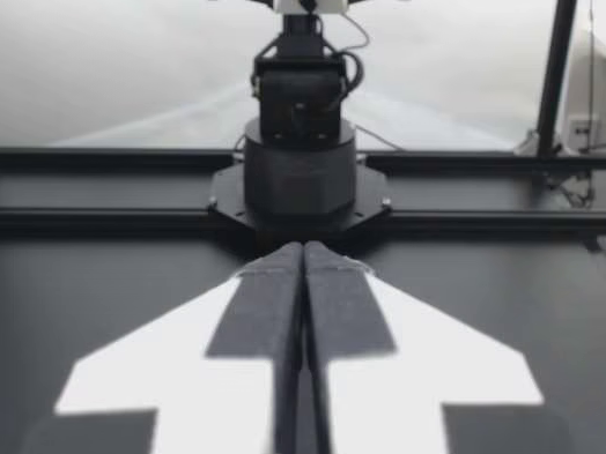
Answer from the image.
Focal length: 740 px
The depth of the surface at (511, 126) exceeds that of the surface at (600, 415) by 49.3 centimetres.
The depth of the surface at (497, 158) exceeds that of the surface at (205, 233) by 13.6 centimetres.
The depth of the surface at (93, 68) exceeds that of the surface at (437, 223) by 22.9 centimetres.
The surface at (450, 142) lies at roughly 104.8 centimetres from the camera.
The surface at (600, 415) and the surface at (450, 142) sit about 57.3 centimetres from each other.
